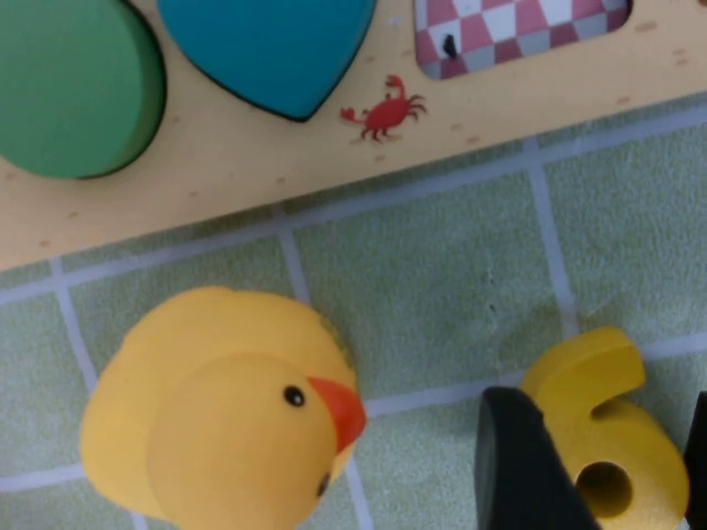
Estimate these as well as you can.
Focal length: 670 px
(1) Range to the spot at pixel (444, 493)?
Solution: approx. 14.5 centimeters
(2) Tell me if the spot at pixel (525, 354) is farther away than the spot at pixel (299, 506). Write 1 for yes and 0 for no.
Solution: 1
(3) How long would a straight line from the spot at pixel (525, 354) to the spot at pixel (447, 159) be?
Solution: approx. 4.3 centimeters
(4) The spot at pixel (561, 405) and the spot at pixel (357, 292): distance?
Solution: approx. 4.6 centimeters
(5) Do you think the spot at pixel (561, 405) or the spot at pixel (357, 292) is closer to the camera?
Solution: the spot at pixel (561, 405)
(6) what's the real distance the spot at pixel (299, 506) to the spot at pixel (444, 493)
Solution: approx. 5.0 centimeters
